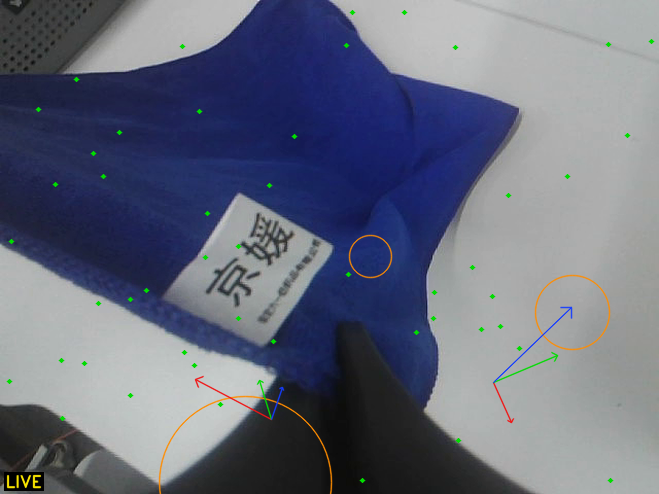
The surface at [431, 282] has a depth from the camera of 463 mm.
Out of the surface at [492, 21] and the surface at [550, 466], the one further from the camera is the surface at [492, 21].
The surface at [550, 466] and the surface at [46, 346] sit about 476 mm from each other.
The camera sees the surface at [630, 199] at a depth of 447 mm.
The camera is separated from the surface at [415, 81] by 503 mm.
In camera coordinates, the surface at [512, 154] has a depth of 474 mm.
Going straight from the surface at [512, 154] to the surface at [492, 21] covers 137 mm.
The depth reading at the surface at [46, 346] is 520 mm.
